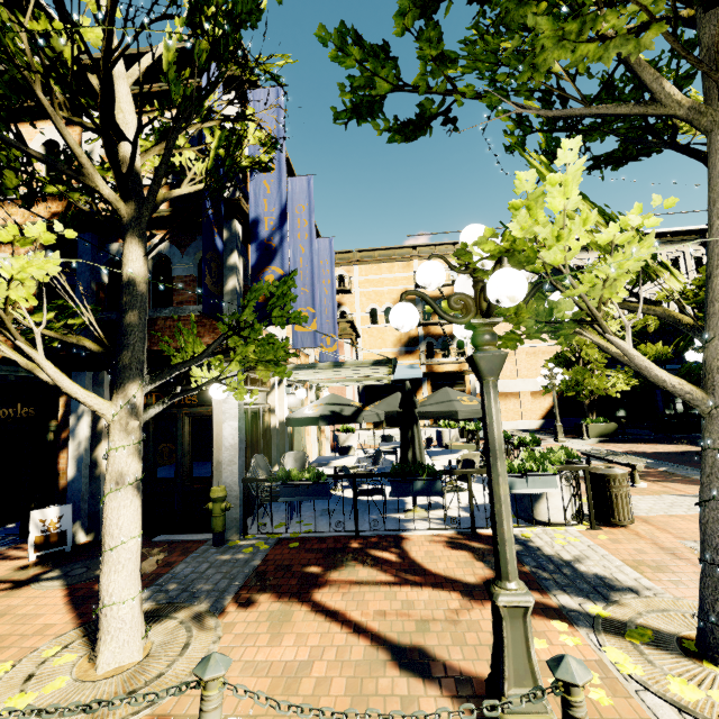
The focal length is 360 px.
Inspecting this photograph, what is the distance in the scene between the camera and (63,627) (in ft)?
13.2

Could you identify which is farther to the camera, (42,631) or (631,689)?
(42,631)

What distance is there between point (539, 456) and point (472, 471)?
1.37m

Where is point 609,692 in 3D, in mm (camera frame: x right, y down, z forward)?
(1923, 2563, 2766)

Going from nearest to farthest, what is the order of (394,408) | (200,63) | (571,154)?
(571,154) → (200,63) → (394,408)

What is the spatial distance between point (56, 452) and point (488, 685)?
852 cm

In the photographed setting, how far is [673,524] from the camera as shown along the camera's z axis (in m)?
6.08

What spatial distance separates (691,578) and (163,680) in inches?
230

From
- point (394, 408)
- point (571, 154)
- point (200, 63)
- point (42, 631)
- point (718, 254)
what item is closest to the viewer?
point (571, 154)

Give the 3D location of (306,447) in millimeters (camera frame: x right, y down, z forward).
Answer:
(-1937, 3201, 13047)

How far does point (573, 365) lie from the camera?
1839 centimetres

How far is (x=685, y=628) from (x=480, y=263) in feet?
13.1

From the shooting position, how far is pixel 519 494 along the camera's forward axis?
21.0 feet

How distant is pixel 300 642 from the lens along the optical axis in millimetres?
3543

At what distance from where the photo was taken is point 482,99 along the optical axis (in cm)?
322

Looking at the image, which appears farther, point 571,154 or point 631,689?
point 631,689

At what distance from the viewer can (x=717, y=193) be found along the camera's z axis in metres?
2.86

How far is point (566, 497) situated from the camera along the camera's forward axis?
20.2 feet

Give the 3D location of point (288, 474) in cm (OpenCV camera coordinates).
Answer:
(-124, 201, 627)

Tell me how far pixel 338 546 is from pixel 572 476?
439 centimetres

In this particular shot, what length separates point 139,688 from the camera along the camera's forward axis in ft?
9.86

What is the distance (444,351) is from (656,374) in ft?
67.9

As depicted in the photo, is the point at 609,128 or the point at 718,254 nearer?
the point at 718,254
